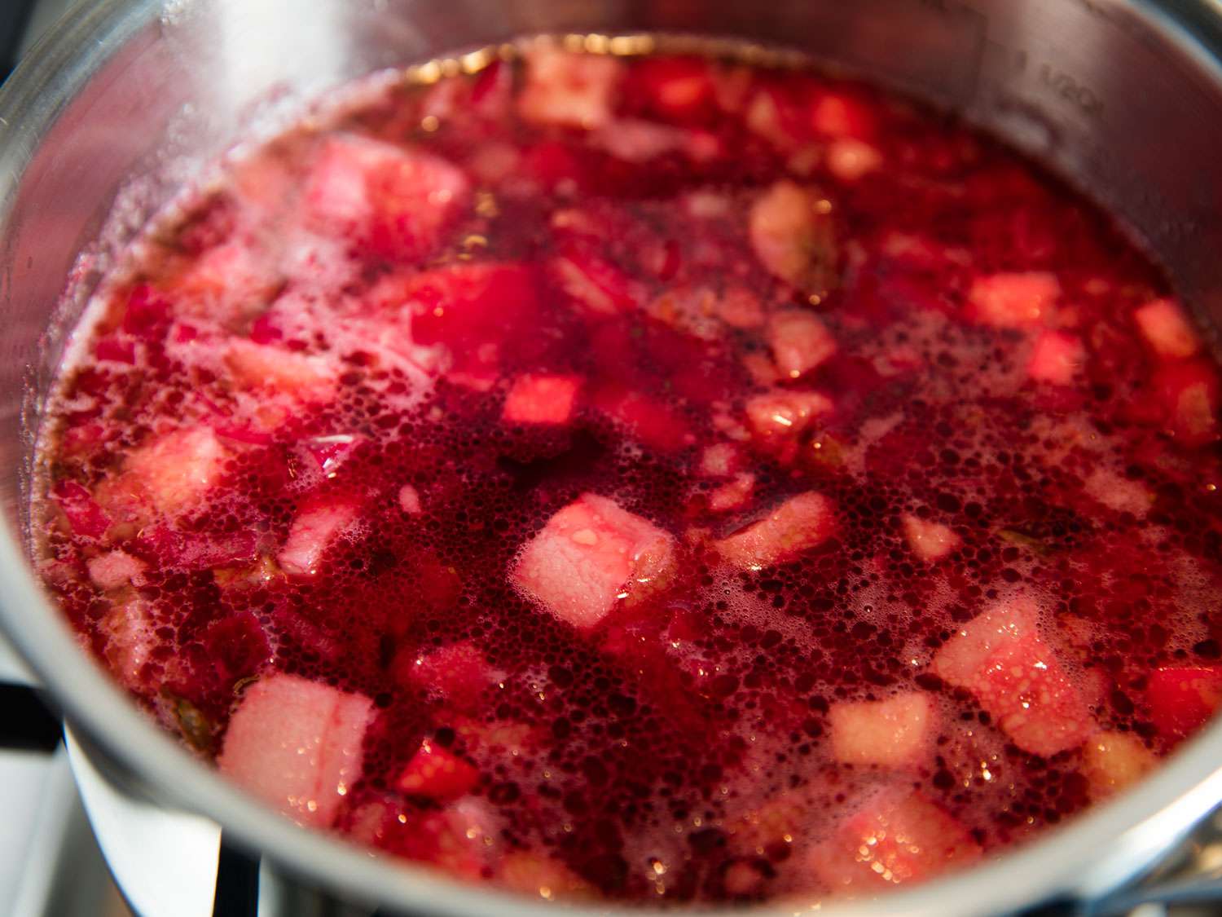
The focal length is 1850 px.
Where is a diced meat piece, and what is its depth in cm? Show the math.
Position in the image: (892, 845)
Edge pixels: (811, 862), (967, 829)
Apparent size = √((967 − 811)² + (862 − 829)²) = 159 px
Real size ≈ 2.6 cm
Depth = focal length × real size / apparent size = 1850 × 2.6 / 159 = 30.3 cm
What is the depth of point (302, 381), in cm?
35.9
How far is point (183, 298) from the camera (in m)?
0.38
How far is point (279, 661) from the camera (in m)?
0.32
